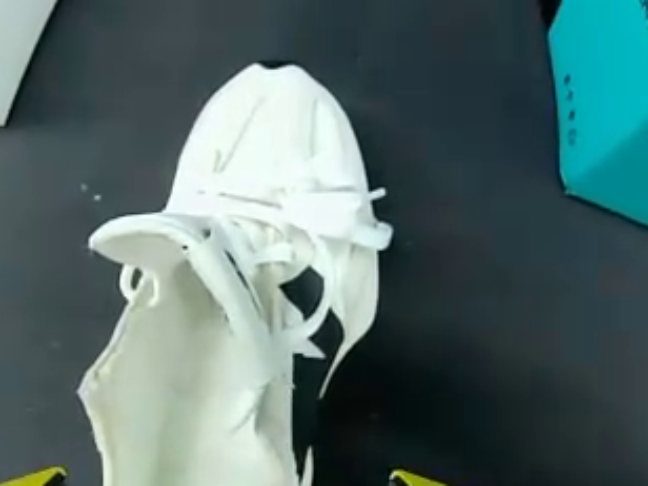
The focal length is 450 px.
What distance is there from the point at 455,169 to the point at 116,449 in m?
0.231

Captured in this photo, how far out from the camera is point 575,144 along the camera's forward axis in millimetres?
238

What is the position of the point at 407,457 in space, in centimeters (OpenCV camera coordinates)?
(5.0, 11.4, 22.3)

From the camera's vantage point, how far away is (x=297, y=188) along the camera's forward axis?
18.6cm

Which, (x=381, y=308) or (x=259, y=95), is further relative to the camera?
(x=381, y=308)

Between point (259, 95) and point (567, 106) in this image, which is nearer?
point (259, 95)

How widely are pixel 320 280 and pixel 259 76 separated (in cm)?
11.1

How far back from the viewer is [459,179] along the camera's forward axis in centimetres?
25.9

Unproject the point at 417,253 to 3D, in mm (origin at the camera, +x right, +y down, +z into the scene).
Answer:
(53, 5, 249)

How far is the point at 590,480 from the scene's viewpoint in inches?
8.45

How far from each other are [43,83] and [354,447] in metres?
0.348

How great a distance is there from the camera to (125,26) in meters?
0.299

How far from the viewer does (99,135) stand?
0.904 ft

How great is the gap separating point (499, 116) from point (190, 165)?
196 millimetres

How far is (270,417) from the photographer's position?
0.451 ft

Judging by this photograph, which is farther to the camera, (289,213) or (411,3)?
(411,3)

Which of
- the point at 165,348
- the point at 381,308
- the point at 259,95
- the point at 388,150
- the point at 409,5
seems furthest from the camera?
the point at 409,5

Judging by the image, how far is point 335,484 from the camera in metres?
0.220

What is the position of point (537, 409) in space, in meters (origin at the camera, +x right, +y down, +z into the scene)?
(0.129, 0.088, 0.227)

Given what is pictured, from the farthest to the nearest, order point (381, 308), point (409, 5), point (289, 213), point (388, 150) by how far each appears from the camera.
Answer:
1. point (409, 5)
2. point (388, 150)
3. point (381, 308)
4. point (289, 213)

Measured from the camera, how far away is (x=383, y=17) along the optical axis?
289 millimetres

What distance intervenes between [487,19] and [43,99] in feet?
1.115
